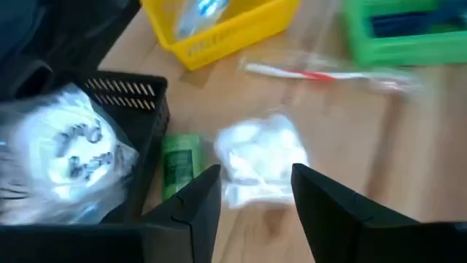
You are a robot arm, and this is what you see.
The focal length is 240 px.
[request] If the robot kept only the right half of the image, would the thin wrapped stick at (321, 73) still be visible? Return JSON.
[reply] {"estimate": "yes"}
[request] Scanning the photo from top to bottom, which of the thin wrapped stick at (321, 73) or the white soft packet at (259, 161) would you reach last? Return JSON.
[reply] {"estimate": "the white soft packet"}
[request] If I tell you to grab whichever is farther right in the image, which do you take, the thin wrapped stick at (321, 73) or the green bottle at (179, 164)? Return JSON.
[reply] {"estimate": "the thin wrapped stick"}
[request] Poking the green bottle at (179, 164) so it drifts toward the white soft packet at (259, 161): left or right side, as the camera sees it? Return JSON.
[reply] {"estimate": "left"}
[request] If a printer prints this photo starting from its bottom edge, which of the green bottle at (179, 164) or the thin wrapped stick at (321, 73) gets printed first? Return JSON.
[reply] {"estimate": "the green bottle"}
